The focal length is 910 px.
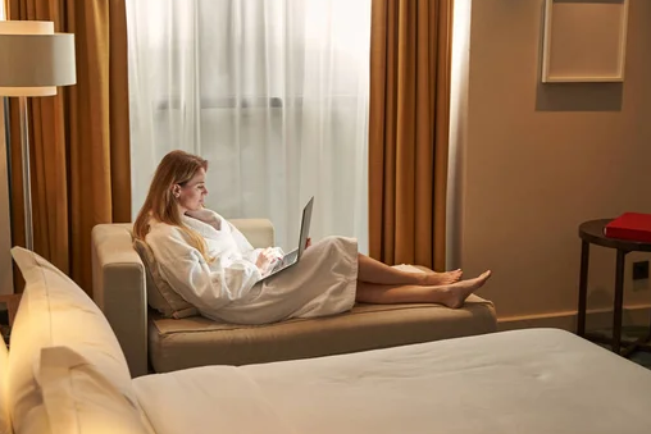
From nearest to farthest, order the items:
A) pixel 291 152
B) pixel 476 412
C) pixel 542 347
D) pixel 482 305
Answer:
1. pixel 476 412
2. pixel 542 347
3. pixel 482 305
4. pixel 291 152

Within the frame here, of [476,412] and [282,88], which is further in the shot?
[282,88]

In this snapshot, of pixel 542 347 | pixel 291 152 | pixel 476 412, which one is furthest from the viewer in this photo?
pixel 291 152

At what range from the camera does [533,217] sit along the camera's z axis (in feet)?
15.1

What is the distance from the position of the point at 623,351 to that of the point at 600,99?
127 centimetres

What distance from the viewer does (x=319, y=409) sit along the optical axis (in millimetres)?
2368

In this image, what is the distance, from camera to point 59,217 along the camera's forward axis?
4013mm

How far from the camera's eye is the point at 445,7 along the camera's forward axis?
14.5ft

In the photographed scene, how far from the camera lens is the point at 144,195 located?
4.34 meters

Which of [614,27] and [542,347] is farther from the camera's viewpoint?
[614,27]

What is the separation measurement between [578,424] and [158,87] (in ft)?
8.80

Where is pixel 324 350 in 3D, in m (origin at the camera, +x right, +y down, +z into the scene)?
(0.00, 0.52, 3.56)

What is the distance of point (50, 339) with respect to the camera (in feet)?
6.40

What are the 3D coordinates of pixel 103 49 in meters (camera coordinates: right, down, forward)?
(-0.97, -0.74, 3.98)

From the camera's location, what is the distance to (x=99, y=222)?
4087 mm

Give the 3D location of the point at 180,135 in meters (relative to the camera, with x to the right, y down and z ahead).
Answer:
(-0.69, -0.39, 4.32)

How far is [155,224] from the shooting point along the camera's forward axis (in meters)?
3.68

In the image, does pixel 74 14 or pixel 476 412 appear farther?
pixel 74 14

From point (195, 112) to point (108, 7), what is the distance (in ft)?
2.07

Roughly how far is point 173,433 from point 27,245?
190 centimetres

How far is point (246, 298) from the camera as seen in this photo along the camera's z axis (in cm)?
358

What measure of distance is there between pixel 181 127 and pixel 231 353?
4.36ft

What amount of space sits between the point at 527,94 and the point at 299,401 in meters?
2.57
